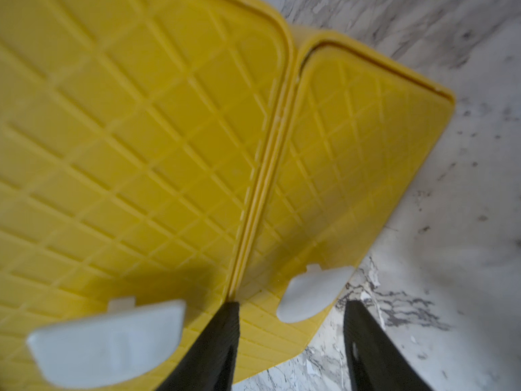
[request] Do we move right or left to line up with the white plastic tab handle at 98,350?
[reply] Left
